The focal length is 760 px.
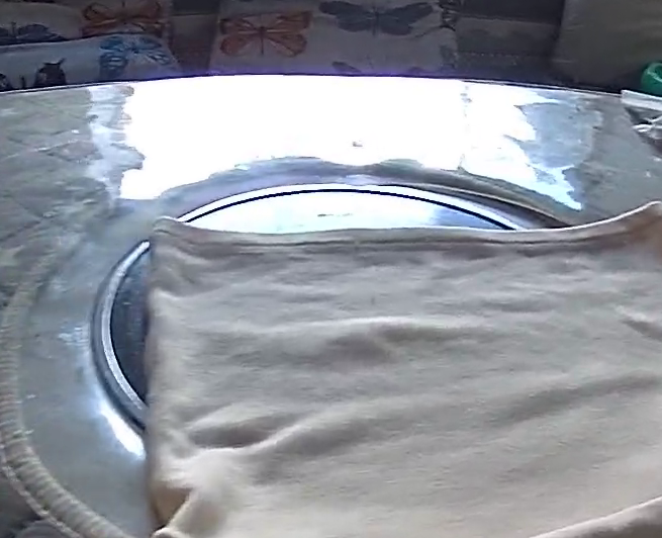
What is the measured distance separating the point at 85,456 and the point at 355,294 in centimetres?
14.3

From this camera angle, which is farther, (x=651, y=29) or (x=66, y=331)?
(x=651, y=29)

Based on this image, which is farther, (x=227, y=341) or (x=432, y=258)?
(x=432, y=258)

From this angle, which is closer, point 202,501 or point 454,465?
point 202,501

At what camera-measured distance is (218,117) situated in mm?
537

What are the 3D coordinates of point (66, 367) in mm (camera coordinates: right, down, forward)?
(-109, 36, 291)

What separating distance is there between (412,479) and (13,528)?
0.14m

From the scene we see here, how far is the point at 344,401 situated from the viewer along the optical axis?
275mm

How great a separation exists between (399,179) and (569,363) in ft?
0.62

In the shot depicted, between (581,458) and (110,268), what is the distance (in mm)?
234

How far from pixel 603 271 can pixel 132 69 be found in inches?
58.93

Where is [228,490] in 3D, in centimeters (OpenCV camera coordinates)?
(-3.3, 6.8, 22.7)

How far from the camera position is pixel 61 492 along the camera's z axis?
231 millimetres

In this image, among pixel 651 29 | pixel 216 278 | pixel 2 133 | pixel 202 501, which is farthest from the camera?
pixel 651 29

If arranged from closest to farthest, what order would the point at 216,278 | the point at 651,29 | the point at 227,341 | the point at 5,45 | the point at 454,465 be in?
1. the point at 454,465
2. the point at 227,341
3. the point at 216,278
4. the point at 5,45
5. the point at 651,29

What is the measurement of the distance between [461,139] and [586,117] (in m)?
0.15

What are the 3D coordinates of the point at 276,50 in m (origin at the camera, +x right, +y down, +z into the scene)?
(-0.146, -0.540, 1.789)

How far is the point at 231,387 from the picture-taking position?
0.917 feet

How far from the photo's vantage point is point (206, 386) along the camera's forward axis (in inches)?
10.93

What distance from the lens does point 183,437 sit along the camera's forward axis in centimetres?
25.0

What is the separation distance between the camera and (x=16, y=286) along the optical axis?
1.112 ft

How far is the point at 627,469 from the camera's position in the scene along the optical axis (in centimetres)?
24.7

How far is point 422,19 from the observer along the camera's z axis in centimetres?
184.1
